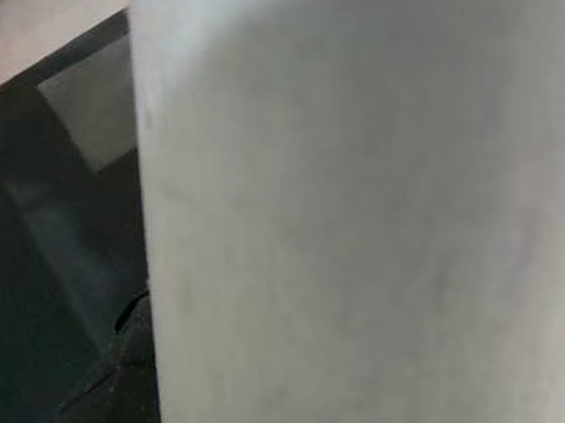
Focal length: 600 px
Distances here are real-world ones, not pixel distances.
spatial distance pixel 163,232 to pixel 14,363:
184 millimetres.
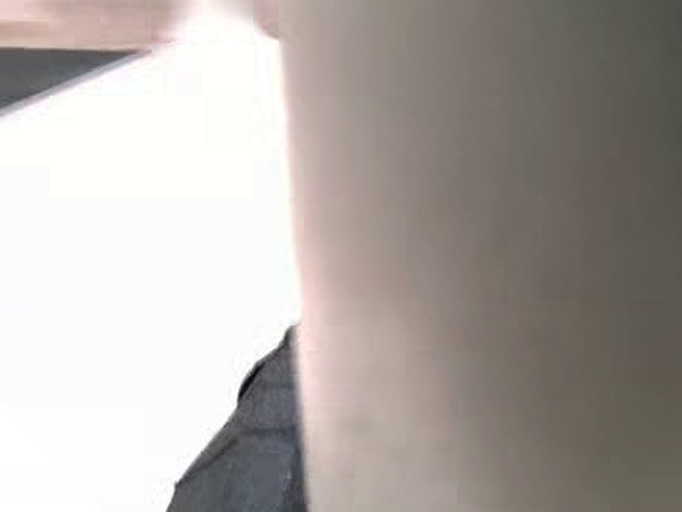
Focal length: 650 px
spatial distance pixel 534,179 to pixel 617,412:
18 millimetres.
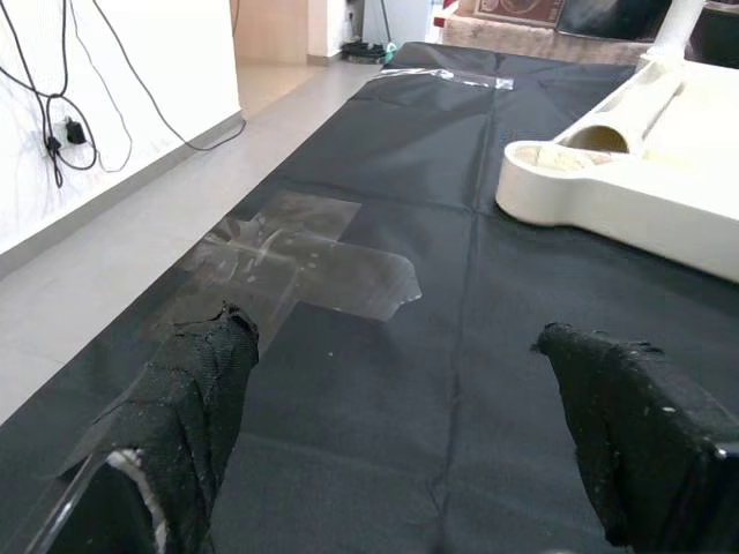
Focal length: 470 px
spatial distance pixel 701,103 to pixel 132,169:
1452 millimetres.
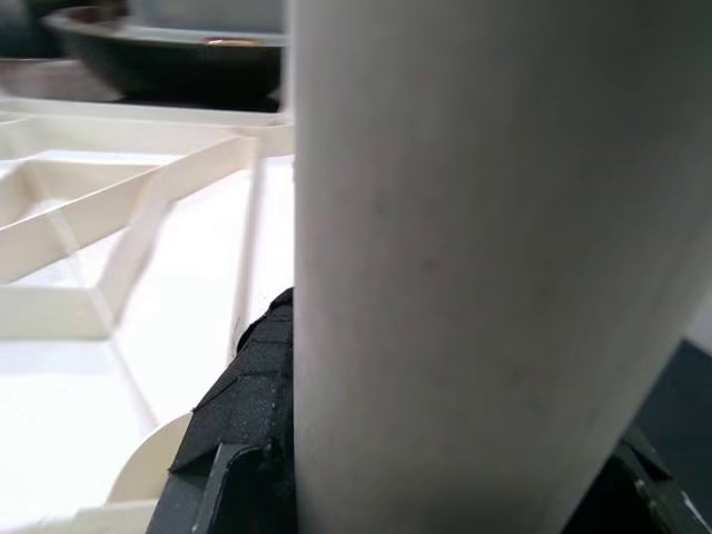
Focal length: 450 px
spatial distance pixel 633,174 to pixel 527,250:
12 millimetres.
